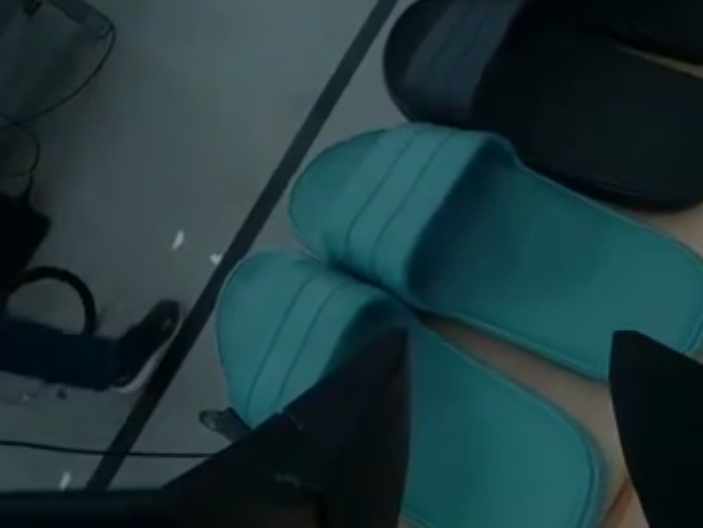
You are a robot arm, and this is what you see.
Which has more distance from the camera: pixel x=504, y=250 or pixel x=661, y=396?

pixel x=504, y=250

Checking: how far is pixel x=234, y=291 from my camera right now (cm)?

39.4

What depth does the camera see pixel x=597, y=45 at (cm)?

35.1

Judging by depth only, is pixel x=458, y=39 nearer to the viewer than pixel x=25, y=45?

Yes

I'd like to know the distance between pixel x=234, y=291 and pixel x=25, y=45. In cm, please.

255.6

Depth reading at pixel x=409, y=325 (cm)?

35.0

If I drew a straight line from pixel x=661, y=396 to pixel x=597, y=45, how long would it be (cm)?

32.2

